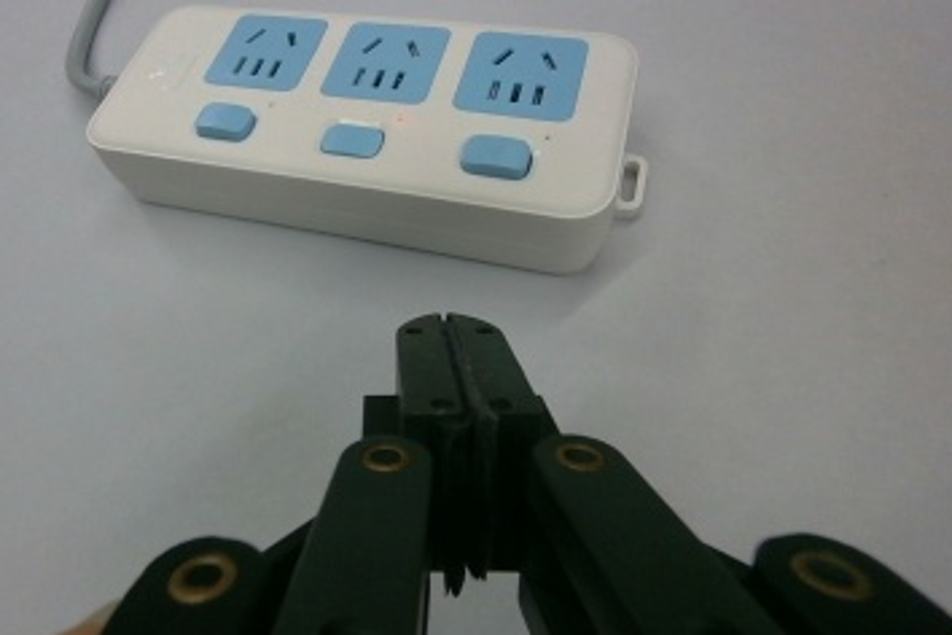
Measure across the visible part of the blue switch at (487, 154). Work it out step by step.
Actual size: about 1.9 cm
Opposite edges: (461, 151), (530, 161)
Size in pixels = sqrt((530 - 461)^2 + (161 - 151)^2) = 70 px
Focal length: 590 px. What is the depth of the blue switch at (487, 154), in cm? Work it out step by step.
Depth = focal length * actual size / size in pixels = 590 * 1.9 / 70 = 16.0 cm
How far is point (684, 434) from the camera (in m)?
0.148
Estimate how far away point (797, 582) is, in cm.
5.4
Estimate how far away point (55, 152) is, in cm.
23.2
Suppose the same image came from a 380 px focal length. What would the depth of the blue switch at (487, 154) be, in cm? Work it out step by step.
Depth = focal length * actual size / size in pixels = 380 * 1.9 / 70 = 10.3 cm
